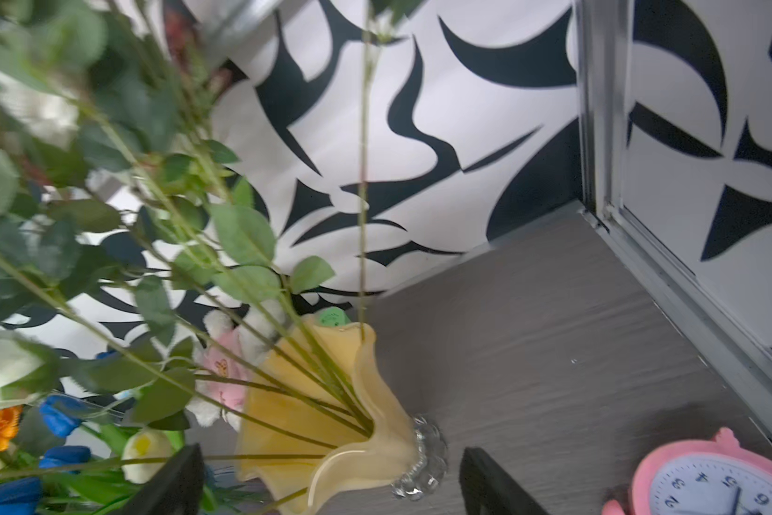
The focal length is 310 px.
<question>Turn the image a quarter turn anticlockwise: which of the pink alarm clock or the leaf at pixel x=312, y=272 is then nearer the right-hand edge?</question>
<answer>The pink alarm clock.</answer>
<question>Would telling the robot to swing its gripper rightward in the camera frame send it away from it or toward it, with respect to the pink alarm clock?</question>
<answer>Toward it.</answer>
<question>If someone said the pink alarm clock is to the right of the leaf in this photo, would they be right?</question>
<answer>Yes.</answer>
